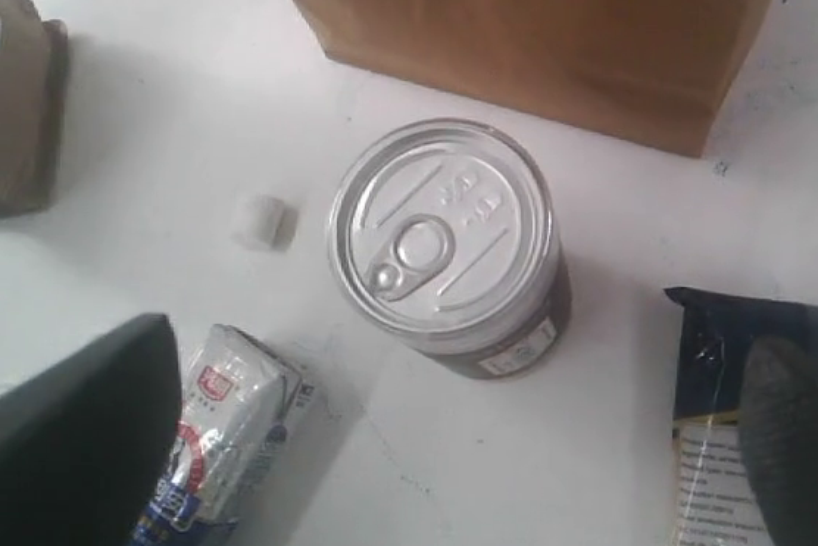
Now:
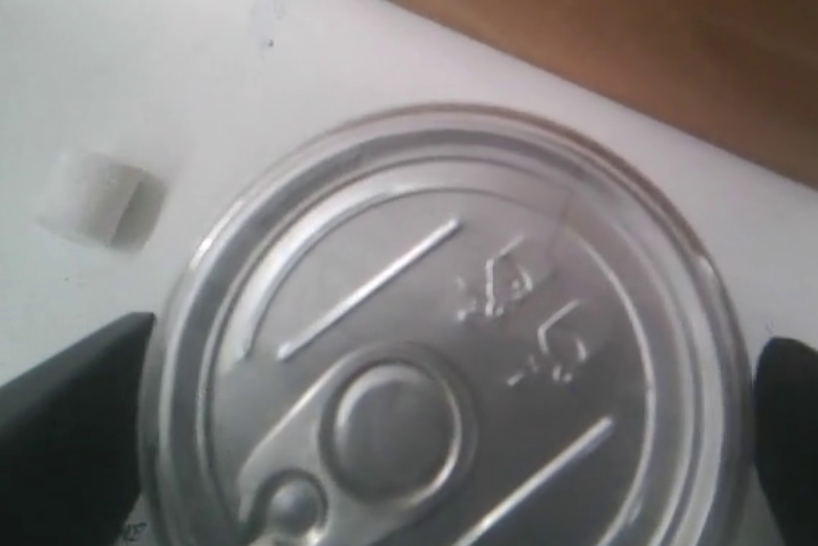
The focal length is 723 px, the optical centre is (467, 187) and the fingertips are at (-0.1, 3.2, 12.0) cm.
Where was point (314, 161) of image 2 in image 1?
[377, 150]
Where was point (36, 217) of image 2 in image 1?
[229, 235]
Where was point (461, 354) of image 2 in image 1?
[445, 215]
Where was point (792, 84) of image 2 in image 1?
[630, 94]
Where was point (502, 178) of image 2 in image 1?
[454, 146]
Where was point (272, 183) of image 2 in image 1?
[362, 162]
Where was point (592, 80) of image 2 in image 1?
[540, 111]
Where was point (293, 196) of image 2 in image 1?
[372, 165]
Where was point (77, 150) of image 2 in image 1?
[248, 193]
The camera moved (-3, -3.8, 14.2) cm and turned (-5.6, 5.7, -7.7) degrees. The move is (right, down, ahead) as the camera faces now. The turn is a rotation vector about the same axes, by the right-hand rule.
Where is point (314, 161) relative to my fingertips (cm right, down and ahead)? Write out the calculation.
Match in image 1: (377, 150)
Lens distortion: small
Without the rotation = (377, 150) rotated by (5.6, -5.7, 7.7) degrees = (312, 60)
Shift in y = 60 - 161 = -101 px
Pixels from centre = 60 - 187 = -127 px
Depth = (focal length * move down - pixels from centre * move ahead) / shift = (723 * (-3.8) - (-127) * 14.2) / (-101) = (-2747.4 - (-1803.4)) / (-101) = -944 / (-101) = 9.3 cm
Right of the camera = (x - centre x) * depth / focal length = (314 - 467) * 9.3 / 723 = -2.0 cm
Down from the camera = (y - centre y) * depth / focal length = (161 - 187) * 9.3 / 723 = -0.3 cm
Offset = (right, down, depth) - fingertips = (-2.0, -0.3, 9.3) - (-0.1, 3.2, 12.0) = (-1.9, -3.5, -2.7) cm
Would closing now pinch that exact spot? no
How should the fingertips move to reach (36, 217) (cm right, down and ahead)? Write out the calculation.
Match in image 1: (229, 235)
Lens distortion: small
Without the rotation = (229, 235) rotated by (5.6, -5.7, 7.7) degrees = (147, 126)
Shift in x = 147 - 36 = 111 px
Pixels from centre = 147 - 467 = -320 px
Depth = (focal length * move right - pixels from centre * move ahead) / shift = (723 * (-3) - (-320) * 14.2) / 111 = (-2169 - (-4544)) / 111 = 2375 / 111 = 21.4 cm
Right of the camera: about -12.6 cm
Down from the camera: about 0.9 cm
Offset = (right, down, depth) - fingertips = (-12.6, 0.9, 21.4) - (-0.1, 3.2, 12.0) = (-12.5, -2.3, 9.4) cm
Would closing now pinch that exact spot? no
